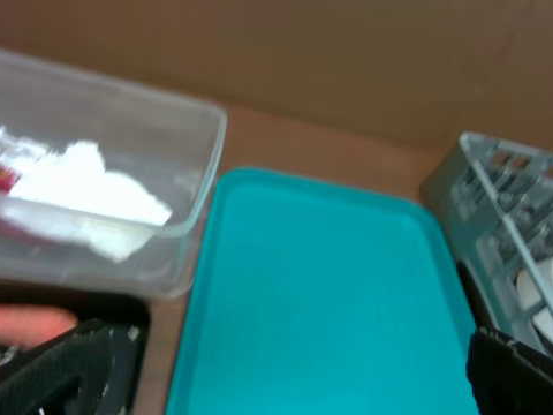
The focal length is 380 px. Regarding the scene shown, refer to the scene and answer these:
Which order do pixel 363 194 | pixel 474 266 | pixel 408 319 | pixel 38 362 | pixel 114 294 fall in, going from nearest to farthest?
pixel 38 362 < pixel 114 294 < pixel 408 319 < pixel 474 266 < pixel 363 194

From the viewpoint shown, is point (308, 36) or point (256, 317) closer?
point (256, 317)

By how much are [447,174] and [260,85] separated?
31.9 centimetres

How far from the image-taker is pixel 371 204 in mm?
509

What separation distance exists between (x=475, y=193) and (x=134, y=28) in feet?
1.74

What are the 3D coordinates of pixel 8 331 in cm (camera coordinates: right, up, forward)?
(-20.1, -9.3, 28.7)

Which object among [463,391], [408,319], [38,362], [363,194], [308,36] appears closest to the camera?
[38,362]

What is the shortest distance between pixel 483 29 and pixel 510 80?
103 millimetres

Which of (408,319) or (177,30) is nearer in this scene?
(408,319)

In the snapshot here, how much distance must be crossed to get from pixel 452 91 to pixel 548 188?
0.21 meters

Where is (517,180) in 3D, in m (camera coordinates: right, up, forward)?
(0.373, 0.042, 0.560)

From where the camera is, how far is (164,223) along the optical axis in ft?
1.29

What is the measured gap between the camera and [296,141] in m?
0.59

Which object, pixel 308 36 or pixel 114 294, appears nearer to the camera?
pixel 114 294

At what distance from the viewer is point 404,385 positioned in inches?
13.49

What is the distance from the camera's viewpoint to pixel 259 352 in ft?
1.10

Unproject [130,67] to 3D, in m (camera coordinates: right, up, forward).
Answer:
(-0.230, 0.222, 0.600)

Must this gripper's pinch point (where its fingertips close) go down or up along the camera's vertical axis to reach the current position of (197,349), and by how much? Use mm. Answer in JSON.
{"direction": "down", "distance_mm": 89}

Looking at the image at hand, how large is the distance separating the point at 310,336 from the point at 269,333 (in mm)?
41

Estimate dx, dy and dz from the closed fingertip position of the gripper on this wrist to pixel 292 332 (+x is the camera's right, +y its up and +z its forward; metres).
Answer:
(0.012, -0.085, 0.261)

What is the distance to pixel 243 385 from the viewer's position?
313 mm

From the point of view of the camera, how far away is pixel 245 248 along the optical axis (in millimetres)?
413

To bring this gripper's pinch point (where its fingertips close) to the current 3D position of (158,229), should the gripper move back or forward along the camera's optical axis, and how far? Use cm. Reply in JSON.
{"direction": "forward", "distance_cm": 18.8}

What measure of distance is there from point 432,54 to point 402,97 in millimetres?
77

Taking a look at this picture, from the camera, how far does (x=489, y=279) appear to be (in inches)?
15.86

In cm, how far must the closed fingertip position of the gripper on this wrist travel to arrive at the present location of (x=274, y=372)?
25.6

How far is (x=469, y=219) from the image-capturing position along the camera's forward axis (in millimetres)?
455
